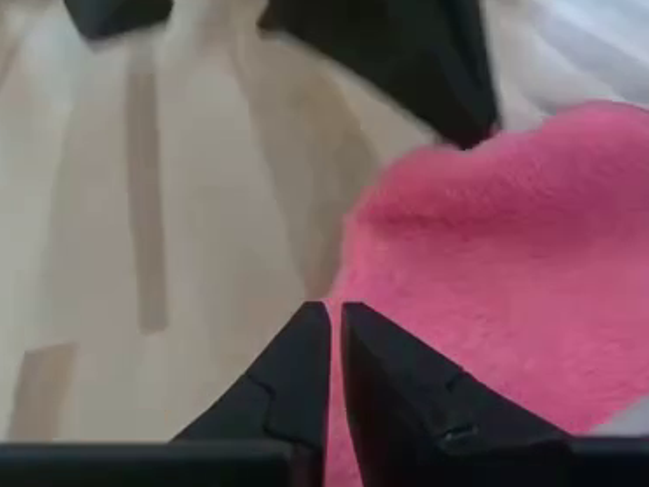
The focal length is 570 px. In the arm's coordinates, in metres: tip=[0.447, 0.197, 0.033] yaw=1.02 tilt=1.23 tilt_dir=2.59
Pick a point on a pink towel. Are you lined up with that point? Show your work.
Pink towel: at (600, 253)
Going straight down, the gripper lands at: (325, 455)
Error right in the picture ≈ 0.089 m
Error up in the picture ≈ 0.057 m
Picture right, in the arm's axes = (cos(yaw), sin(yaw)) = (cos(1.02), sin(1.02)) = (0.523, 0.852)
Picture up, in the arm's axes = (-sin(yaw), cos(yaw)) = (-0.852, 0.523)
Move = error right × picture right + error up × picture up = 0.089 × (0.523, 0.852) + 0.057 × (-0.852, 0.523) = (-0.002, 0.106) m
New position = tip + move = (0.447, 0.197) + (-0.002, 0.106) = (0.445, 0.303) m
Distance to move = √((-0.002)² + 0.106²) = 0.106 m
Lined up (within 0.02 m)? 0.106 ≥ 0.02, so no
